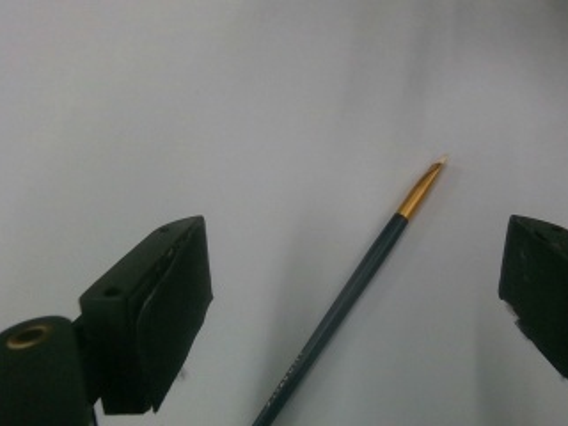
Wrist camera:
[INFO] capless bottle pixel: not in this picture
[INFO] distance camera to the spot at pixel (439, 252): 17 centimetres
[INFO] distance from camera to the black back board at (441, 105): not in view
[INFO] pixel of the dark handle: (341, 300)
